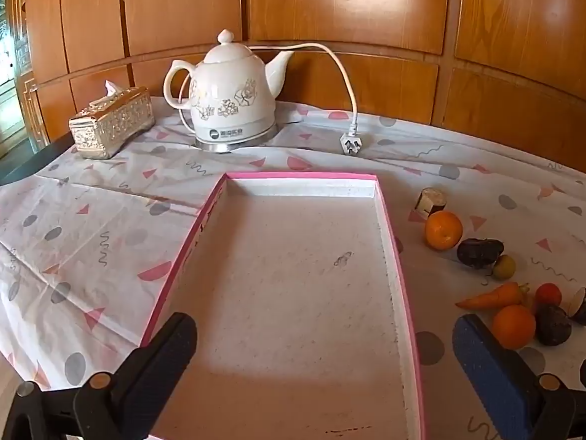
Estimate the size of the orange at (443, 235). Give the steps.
Actual size ≈ 4.0 cm
Opposite edges: (443, 210), (443, 250)
Size in the image = 250 - 210 = 40 px
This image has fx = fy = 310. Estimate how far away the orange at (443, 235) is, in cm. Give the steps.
Depth = focal length × actual size / size in the image = 310 × 4.0 / 40 = 31.0 cm
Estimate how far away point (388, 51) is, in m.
0.473
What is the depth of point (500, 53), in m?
0.400
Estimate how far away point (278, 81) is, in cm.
47.1
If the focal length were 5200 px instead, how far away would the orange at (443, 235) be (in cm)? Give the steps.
Depth = focal length × actual size / size in the image = 5200 × 4.0 / 40 = 520.0 cm
